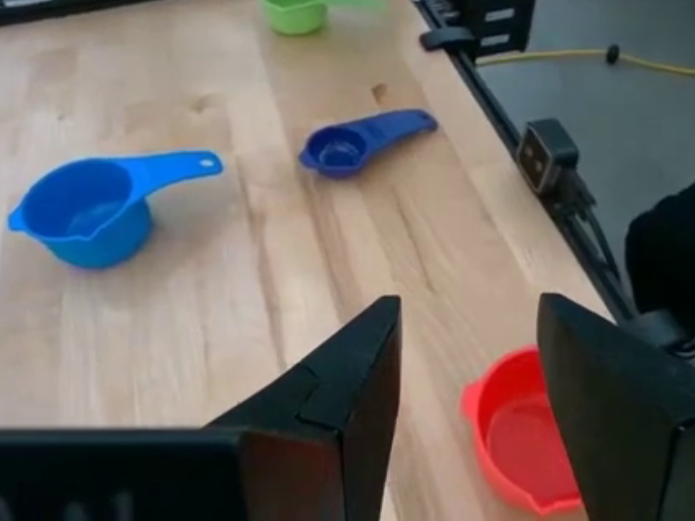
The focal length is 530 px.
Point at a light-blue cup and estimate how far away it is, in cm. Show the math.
Position in the image: (82, 210)
Opposite edges: (82, 159), (150, 231)
Apparent size = √((150 - 82)² + (231 - 159)²) = 99 px
Actual size ≈ 7.4 cm
Depth = focal length · actual size / apparent size = 530 · 7.4 / 99 = 39.6 cm
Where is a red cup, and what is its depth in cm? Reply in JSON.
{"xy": [523, 457], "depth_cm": 31.6}
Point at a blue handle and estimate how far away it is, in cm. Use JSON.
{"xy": [163, 169], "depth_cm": 40.0}
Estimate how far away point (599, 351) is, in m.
0.078
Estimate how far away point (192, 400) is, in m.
0.339
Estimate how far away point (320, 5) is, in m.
0.565
